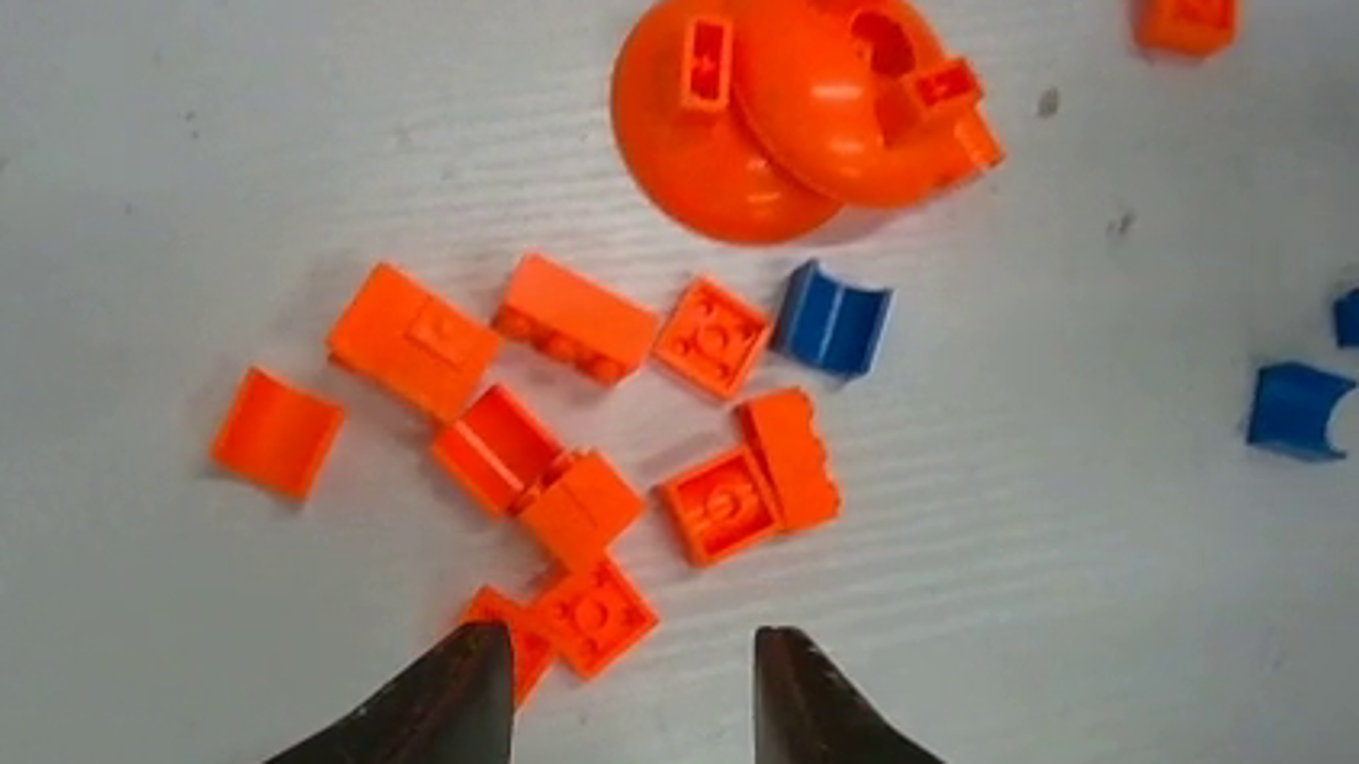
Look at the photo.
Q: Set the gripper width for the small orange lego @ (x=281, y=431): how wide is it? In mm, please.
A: Close to 16 millimetres.
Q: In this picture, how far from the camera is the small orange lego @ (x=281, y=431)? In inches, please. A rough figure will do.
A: It's about 8 inches away.
